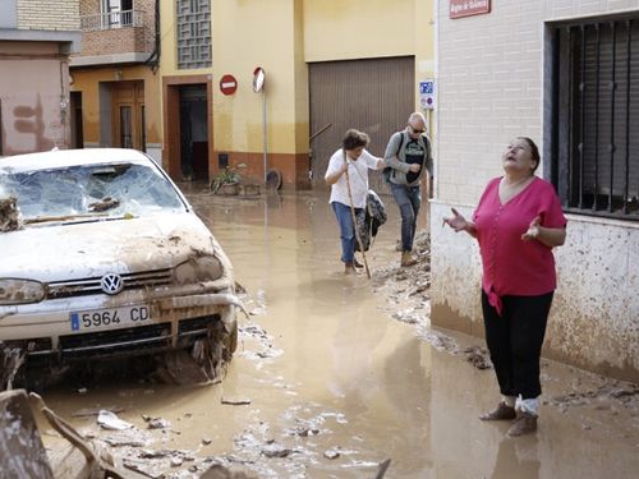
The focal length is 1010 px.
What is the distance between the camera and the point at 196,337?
7179 mm

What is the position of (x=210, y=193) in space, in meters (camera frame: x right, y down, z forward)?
(-2.60, -1.10, 24.08)

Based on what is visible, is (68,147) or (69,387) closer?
(69,387)

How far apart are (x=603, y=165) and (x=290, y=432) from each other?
10.1ft

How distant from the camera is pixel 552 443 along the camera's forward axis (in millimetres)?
5892

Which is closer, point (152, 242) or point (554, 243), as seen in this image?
point (554, 243)

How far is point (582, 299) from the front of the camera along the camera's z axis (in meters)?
7.25

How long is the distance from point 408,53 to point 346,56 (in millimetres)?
2013

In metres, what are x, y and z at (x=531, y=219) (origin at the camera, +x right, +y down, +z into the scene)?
(1.21, -0.12, 5.75)

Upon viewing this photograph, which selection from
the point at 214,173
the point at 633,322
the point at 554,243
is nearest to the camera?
the point at 554,243

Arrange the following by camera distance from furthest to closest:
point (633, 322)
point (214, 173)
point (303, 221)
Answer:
point (214, 173), point (303, 221), point (633, 322)

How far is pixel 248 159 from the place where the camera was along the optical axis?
84.5 feet

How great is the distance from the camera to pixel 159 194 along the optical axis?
8367mm

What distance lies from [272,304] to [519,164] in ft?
15.9

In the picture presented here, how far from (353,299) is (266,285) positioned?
1288 mm

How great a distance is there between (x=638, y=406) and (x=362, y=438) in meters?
1.83

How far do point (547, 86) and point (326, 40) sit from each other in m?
16.3

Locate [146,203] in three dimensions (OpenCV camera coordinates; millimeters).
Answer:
(-1408, -291, 8227)

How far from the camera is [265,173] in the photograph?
25010mm

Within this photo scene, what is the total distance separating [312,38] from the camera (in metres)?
23.8

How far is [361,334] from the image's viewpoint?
895 centimetres

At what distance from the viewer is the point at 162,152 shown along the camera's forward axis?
2881 centimetres

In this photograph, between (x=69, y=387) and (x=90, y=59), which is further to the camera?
(x=90, y=59)
